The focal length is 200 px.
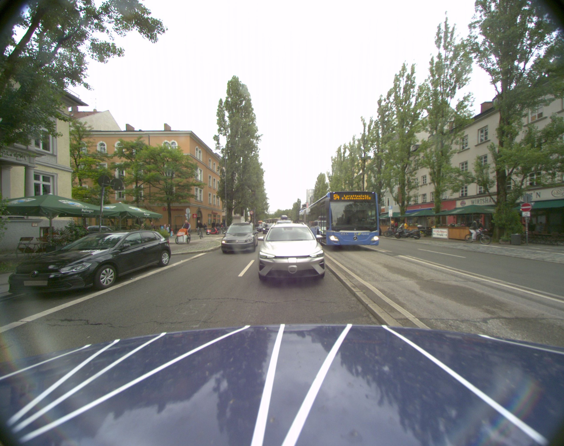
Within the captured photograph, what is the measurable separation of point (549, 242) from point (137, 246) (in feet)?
89.9

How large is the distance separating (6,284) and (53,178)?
14.9 meters

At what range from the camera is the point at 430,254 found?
10.4 m

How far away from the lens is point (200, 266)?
7993 millimetres

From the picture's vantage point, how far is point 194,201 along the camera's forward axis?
34434mm

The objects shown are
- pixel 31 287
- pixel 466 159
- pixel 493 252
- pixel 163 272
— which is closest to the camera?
pixel 31 287

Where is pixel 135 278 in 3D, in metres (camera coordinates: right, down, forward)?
(-4.78, 1.74, 6.44)

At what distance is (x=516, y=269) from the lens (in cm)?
702

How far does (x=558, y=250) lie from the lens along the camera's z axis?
39.7ft

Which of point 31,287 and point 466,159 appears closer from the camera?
point 31,287

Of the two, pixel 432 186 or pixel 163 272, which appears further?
pixel 432 186

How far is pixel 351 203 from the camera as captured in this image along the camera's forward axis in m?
10.0

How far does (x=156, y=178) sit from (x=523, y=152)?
33668mm

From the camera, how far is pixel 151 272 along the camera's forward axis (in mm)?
7216

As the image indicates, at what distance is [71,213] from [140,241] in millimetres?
5010

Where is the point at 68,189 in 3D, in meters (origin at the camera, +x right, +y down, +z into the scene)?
(-15.93, -2.63, 14.69)

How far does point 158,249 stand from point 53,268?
283cm

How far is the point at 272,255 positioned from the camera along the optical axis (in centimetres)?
486

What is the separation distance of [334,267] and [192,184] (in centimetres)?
2712

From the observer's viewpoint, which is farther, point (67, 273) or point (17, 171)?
point (17, 171)

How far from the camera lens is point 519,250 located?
11.3 m

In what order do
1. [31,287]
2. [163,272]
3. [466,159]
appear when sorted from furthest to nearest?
[466,159] > [163,272] > [31,287]

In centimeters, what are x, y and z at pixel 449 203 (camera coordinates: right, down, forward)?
(2268, -303, 2703)
